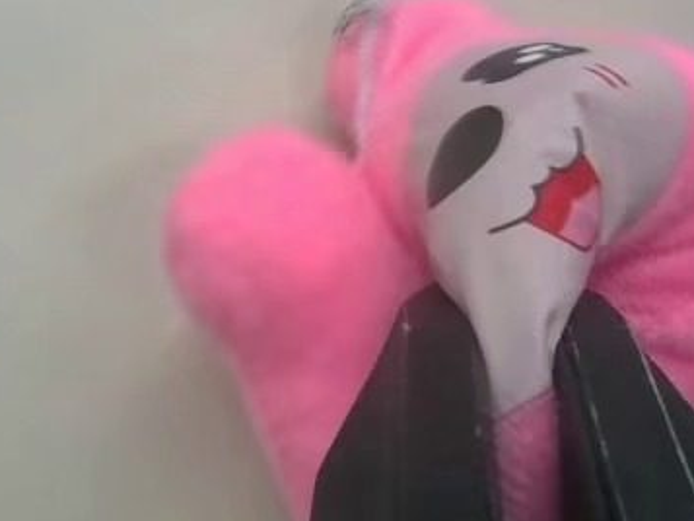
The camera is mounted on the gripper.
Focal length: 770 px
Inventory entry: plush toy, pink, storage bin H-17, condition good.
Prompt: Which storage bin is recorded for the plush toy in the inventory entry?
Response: The recorded storage bin is H-17.

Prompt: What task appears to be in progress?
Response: Grasping a plush toy.

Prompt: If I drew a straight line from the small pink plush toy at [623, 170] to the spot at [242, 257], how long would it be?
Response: roughly 4.6 centimetres

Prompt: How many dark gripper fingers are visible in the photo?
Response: Two dark gripper fingers are visible.

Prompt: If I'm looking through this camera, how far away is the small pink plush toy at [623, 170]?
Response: roughly 8.5 centimetres

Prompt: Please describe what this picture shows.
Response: The picture shows a pink plush toy with a printed cartoon face being pinched between two dark gripper fingers above a plain, pale surface.

